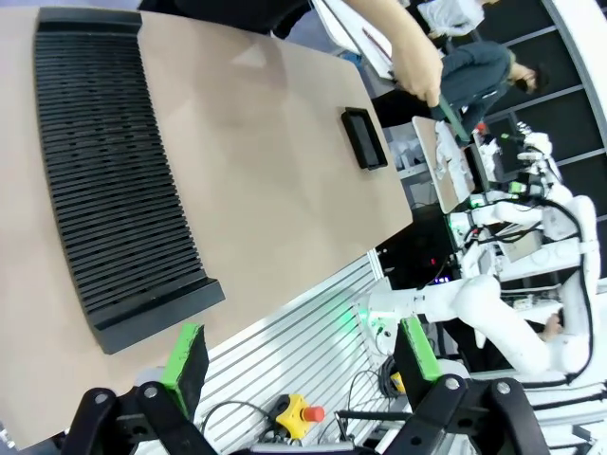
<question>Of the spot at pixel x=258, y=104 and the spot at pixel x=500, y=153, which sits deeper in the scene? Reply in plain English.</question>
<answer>The spot at pixel x=500, y=153 is further.</answer>
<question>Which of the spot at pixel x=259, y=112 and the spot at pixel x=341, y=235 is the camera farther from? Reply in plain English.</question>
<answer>The more distant is the spot at pixel x=341, y=235.</answer>
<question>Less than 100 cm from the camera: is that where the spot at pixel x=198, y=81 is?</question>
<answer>yes</answer>
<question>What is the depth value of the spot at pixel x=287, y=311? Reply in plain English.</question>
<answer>Close to 80.7 cm.</answer>
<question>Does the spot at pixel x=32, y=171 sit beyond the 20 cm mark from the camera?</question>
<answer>yes</answer>
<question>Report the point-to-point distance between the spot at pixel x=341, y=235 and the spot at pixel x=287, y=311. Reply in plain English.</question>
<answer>They're about 22.1 cm apart.</answer>
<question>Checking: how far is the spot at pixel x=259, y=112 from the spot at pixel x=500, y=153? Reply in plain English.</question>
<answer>~463.2 cm</answer>
